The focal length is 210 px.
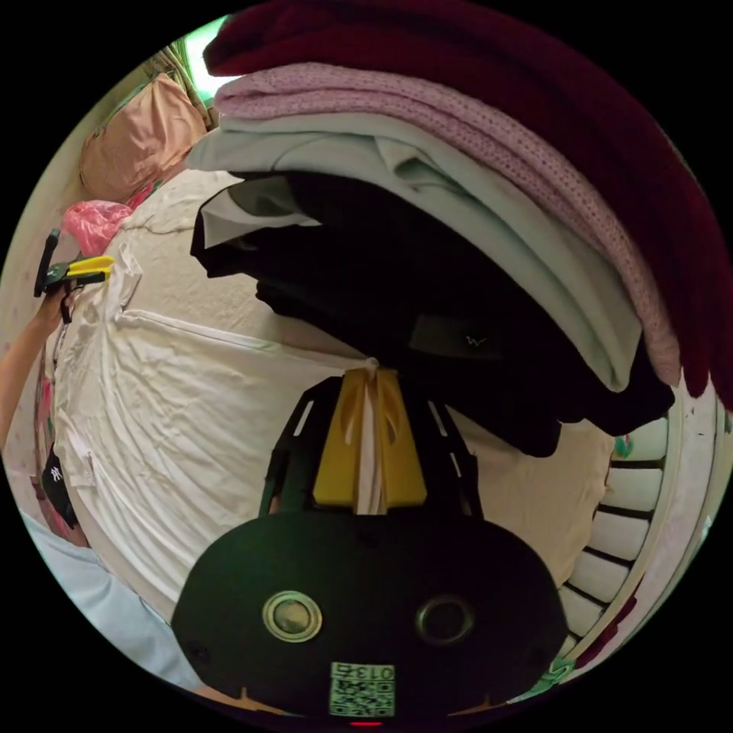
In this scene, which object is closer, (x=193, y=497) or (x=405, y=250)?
(x=405, y=250)

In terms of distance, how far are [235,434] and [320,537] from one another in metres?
0.181

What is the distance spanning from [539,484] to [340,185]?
1.020 feet

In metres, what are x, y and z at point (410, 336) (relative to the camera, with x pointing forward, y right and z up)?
(0.133, 0.027, 0.024)

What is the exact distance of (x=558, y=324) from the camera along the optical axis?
0.223 feet

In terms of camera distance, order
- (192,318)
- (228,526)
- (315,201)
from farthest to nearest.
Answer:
(192,318), (228,526), (315,201)

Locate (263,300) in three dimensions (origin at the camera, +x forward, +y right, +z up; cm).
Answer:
(19.4, -10.6, 7.4)

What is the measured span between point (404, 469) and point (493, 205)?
9.4 cm

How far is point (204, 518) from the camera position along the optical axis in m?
0.156

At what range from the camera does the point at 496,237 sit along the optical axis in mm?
59

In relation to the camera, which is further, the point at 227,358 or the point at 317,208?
the point at 227,358

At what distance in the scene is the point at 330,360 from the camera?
201 millimetres

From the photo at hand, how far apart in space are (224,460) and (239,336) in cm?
12.9

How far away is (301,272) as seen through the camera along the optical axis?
0.421 feet

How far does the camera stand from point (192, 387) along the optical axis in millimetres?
188

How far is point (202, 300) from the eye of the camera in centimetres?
21.3

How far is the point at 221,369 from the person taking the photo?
0.194m

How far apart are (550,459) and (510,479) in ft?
0.216

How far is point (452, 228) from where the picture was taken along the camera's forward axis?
65mm

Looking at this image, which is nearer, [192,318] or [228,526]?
[228,526]

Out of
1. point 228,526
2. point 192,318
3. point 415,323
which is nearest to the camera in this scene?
point 415,323

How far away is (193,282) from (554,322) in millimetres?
370

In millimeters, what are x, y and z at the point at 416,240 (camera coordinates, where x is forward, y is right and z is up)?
(78, 20, 55)
